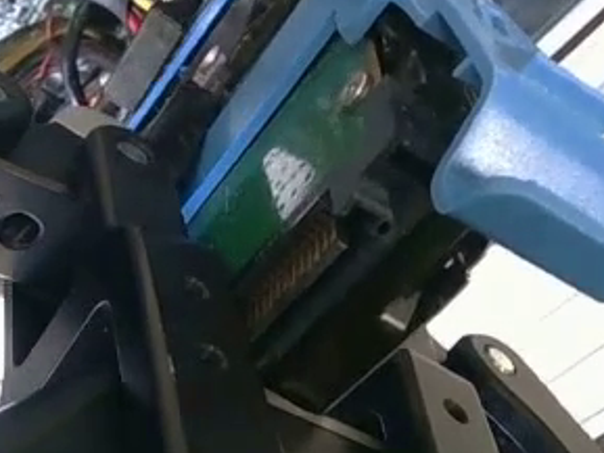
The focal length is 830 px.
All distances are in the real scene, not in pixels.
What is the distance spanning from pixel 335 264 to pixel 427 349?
2.8 cm

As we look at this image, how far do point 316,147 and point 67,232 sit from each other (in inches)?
1.40

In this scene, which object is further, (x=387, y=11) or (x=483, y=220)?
(x=387, y=11)

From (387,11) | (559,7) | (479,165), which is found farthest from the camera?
(559,7)

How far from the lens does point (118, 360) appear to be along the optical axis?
0.09m

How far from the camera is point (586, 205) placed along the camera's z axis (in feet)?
0.30

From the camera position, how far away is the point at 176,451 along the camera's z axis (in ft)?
0.23

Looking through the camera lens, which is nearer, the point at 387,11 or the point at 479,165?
the point at 479,165

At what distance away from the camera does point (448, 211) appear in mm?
90

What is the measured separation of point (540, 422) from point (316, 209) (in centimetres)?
4.1

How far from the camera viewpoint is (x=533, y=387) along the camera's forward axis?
120 mm

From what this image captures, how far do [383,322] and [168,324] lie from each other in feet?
0.10

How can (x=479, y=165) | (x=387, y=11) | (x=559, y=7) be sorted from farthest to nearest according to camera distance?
1. (x=559, y=7)
2. (x=387, y=11)
3. (x=479, y=165)

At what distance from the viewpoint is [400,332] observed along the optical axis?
10.6cm

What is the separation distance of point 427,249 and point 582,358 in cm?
41.4

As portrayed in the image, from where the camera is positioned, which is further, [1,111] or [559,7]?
[559,7]

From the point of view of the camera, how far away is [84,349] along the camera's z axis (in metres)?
0.10

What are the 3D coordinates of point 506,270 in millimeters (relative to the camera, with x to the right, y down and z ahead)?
(106, 22, 451)

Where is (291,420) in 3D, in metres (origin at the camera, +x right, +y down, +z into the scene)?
(-0.001, 0.023, 0.099)

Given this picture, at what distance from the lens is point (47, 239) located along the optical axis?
11.0 centimetres

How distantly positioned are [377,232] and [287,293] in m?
0.01

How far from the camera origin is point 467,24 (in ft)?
0.33

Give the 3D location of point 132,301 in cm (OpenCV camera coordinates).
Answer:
(-1.8, 0.8, 8.7)
